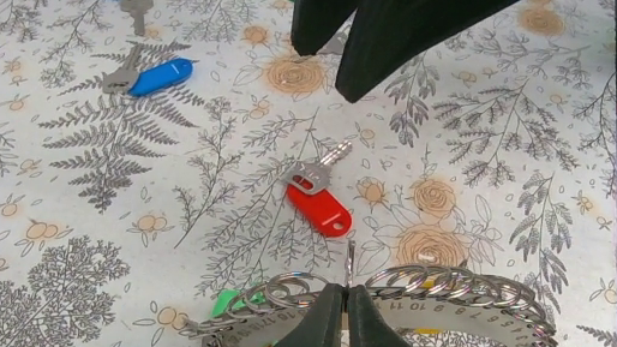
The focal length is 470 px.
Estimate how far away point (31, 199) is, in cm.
26.9
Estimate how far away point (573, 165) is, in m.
0.310
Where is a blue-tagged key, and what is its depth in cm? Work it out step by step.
Pixel: (172, 72)
Opposite edges: (131, 87), (193, 65)
Span in pixels = sqrt((193 - 131)**2 + (87 - 65)**2) = 66 px
Physical span ~ 4.5 cm
Depth = focal length * physical span / span in pixels = 470 * 4.5 / 66 = 32.0 cm
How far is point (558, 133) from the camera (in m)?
0.324
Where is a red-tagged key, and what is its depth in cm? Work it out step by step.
Pixel: (323, 210)
Opposite edges: (307, 219), (332, 194)
Span in pixels = sqrt((332 - 307)**2 + (219 - 194)**2) = 35 px
Physical span ~ 2.2 cm
Depth = focal length * physical span / span in pixels = 470 * 2.2 / 35 = 29.5 cm
